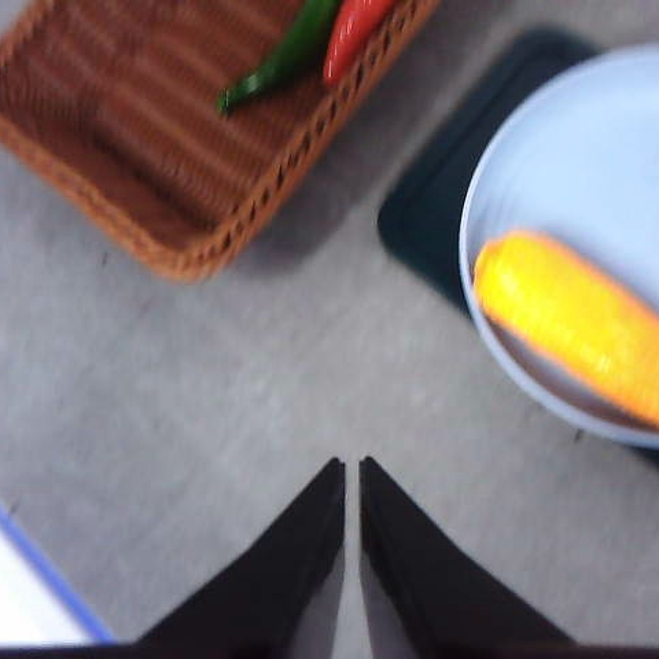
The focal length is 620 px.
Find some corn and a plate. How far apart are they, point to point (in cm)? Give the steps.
Corn: pixel (599, 334), depth ≈ 29.2 cm
Plate: pixel (640, 153), depth ≈ 34.6 cm
Offset in the image plane ≈ 11.0 cm
Depth offset = 34.6 − 29.2 = 5.4 cm
Total distance = √(offset in the image plane² + depth offset²) = √(11.0² + 5.4²) = 12.3 cm
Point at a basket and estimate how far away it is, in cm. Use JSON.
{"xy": [133, 153], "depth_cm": 39.1}
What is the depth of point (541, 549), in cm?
32.2
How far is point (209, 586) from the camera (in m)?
0.075
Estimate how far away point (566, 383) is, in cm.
32.2
